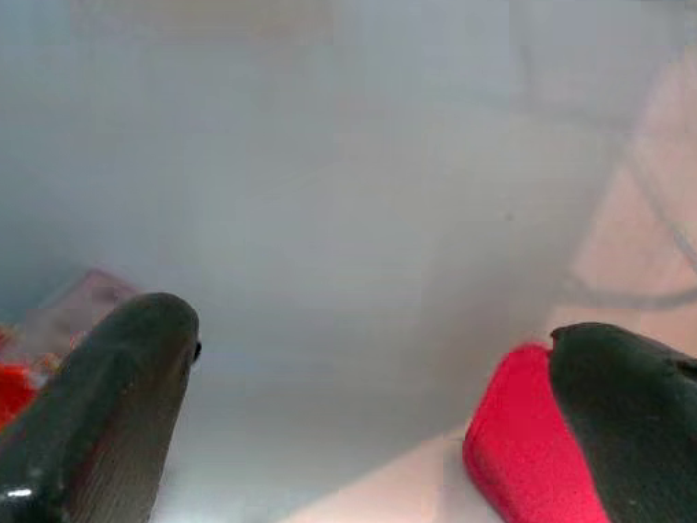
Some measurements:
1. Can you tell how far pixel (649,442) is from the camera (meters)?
Depth: 0.073 m.
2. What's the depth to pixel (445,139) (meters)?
That's 0.207 m.
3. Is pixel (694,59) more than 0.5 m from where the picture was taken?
nope
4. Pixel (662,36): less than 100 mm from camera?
nope
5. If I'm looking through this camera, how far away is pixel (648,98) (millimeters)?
203 mm from the camera.
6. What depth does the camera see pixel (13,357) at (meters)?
Its depth is about 0.177 m.
